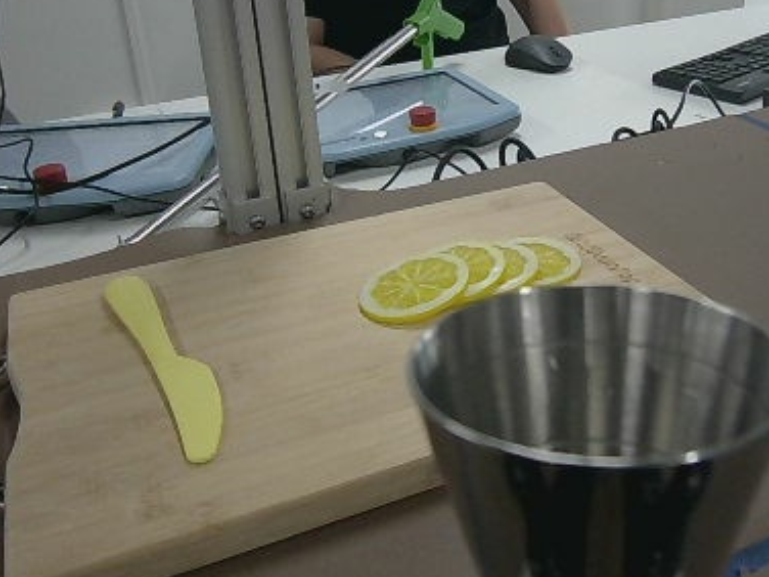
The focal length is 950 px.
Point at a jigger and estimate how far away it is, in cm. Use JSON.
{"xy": [673, 416], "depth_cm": 20.4}
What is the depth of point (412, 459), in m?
0.382
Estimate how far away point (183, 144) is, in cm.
100.6
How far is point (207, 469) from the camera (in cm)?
37.7
